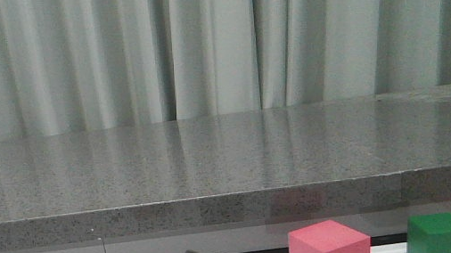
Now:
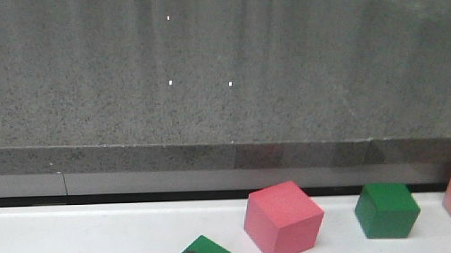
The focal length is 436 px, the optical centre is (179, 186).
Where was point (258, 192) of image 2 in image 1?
[298, 231]
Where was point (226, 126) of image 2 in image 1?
[256, 180]
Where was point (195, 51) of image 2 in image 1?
[221, 143]
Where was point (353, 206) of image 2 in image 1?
[404, 249]
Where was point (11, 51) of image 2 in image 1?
[58, 163]
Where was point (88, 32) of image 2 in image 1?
[125, 146]
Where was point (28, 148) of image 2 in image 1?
[71, 214]
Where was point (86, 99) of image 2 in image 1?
[123, 180]
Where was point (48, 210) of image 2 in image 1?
out of view
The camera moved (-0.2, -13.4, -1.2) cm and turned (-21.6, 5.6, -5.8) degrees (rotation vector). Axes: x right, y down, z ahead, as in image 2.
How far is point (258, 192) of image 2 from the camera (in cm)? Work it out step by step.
In image 1: (298, 231)
Lens distortion: small
Corrected for the turn = (298, 231) rotated by (21.6, -5.6, 5.8) degrees = (259, 74)
Shift in y = 74 - 192 = -118 px
Pixels from centre = 74 - 186 = -112 px
Depth = (focal length · move down - pixels from centre · move ahead) / shift = (436 · (-13.4) - (-112) · (-1.2)) / (-118) = (-5842.4 - 134.4) / (-118) = -5976.8 / (-118) = 50.7 cm
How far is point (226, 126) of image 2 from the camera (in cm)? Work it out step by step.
In image 1: (256, 180)
Lens distortion: small
Corrected for the turn = (256, 180) rotated by (21.6, -5.6, 5.8) degrees = (225, 14)
Shift in y = 14 - 126 = -112 px
Pixels from centre = 14 - 186 = -172 px
Depth = (focal length · move down - pixels from centre · move ahead) / shift = (436 · (-13.4) - (-172) · (-1.2)) / (-112) = (-5842.4 - 206.4) / (-112) = -6048.8 / (-112) = 54.0 cm
